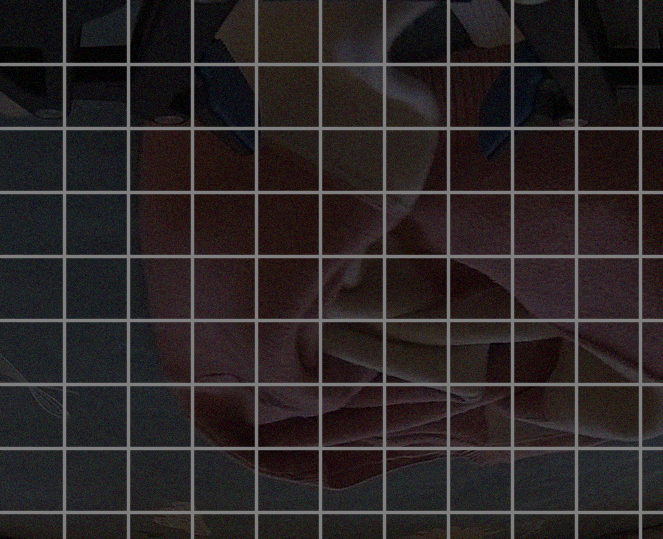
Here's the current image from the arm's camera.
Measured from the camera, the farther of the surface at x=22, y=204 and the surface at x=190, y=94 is the surface at x=22, y=204.
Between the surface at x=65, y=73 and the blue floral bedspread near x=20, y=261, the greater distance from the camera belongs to the blue floral bedspread near x=20, y=261.
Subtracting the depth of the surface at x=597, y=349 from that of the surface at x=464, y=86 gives -3.3 centimeters.
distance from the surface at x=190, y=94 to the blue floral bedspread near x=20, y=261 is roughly 24.1 centimeters
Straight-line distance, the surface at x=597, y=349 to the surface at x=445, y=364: 8.4 centimeters.
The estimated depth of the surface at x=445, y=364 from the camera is 28.6 centimeters.
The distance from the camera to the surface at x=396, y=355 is 28.2 centimeters.
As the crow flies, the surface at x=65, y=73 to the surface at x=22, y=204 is 21.3 centimeters.
